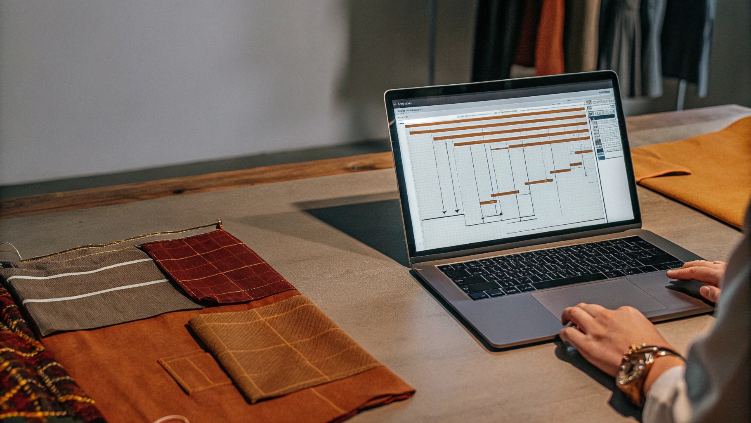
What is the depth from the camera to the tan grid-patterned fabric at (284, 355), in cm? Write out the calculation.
Edge pixels: (190, 319), (379, 365)
Physical size across the line of sight ≈ 22.0 cm
Apparent size = sqrt((379 - 190)^2 + (365 - 319)^2) = 195 px
Focal length ≈ 620 px
Depth = focal length * physical size / apparent size = 620 * 22.0 / 195 = 69.9 cm
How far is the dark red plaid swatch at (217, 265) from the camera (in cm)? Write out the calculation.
Edge pixels: (142, 244), (293, 288)
Physical size across the line of sight ≈ 22.4 cm
Apparent size = sqrt((293 - 142)^2 + (288 - 244)^2) = 157 px
Depth = focal length * physical size / apparent size = 620 * 22.4 / 157 = 88.5 cm
